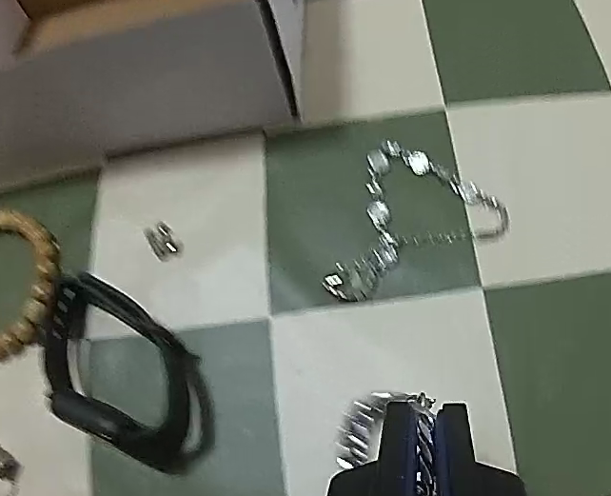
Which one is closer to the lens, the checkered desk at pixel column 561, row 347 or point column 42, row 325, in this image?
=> checkered desk at pixel column 561, row 347
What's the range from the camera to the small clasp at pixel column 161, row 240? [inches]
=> 8.9
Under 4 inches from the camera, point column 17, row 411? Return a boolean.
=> False
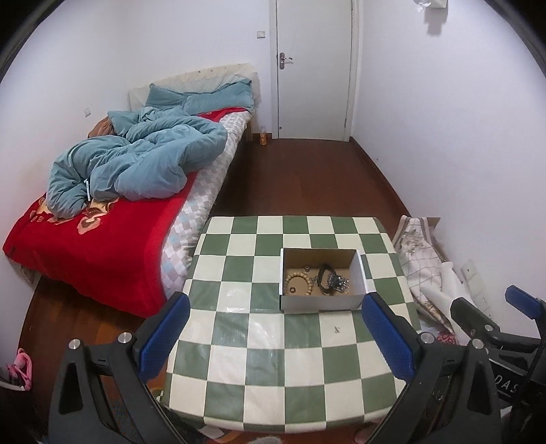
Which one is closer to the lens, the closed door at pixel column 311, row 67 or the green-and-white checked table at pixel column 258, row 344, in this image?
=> green-and-white checked table
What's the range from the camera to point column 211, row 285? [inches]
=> 19.0
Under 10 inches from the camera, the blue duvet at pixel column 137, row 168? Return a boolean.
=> False
